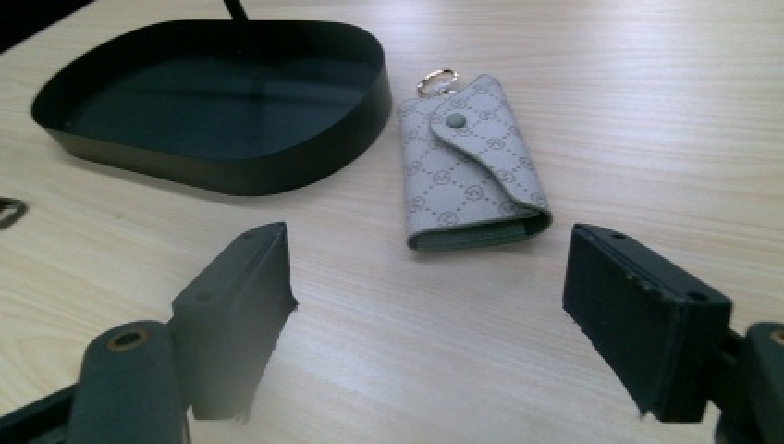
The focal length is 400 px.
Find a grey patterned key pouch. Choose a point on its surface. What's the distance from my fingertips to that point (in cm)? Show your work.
Where the fingertips would meet: pixel (423, 245), depth: about 11.2 cm
Grey patterned key pouch: pixel (474, 193), depth: about 18.4 cm
Ahead = object depth - fingertip depth = 18.4 - 11.2 = 7.2 cm
Right of the fingertips: about 2.9 cm
Down from the fingertips: about -1.9 cm
Total distance = sqrt(ahead^2 + right^2 + down^2) = sqrt(7.2^2 + 2.9^2 + (-1.9)^2) = 8.0 cm
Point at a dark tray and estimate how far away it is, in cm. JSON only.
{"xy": [230, 106], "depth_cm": 30.6}
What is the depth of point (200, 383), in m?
0.069
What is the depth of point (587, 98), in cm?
24.4
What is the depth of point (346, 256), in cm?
19.9
